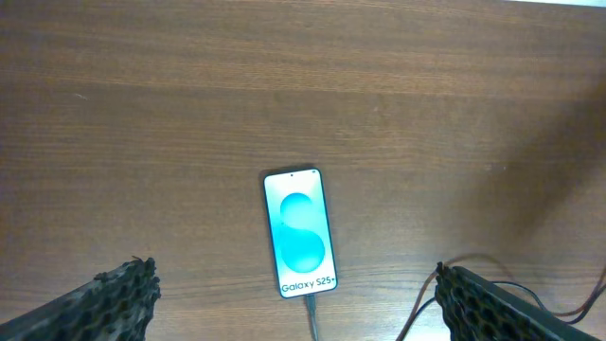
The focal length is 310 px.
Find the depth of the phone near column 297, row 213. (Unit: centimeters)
39
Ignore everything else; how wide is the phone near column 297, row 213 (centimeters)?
7
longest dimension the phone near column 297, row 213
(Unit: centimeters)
16
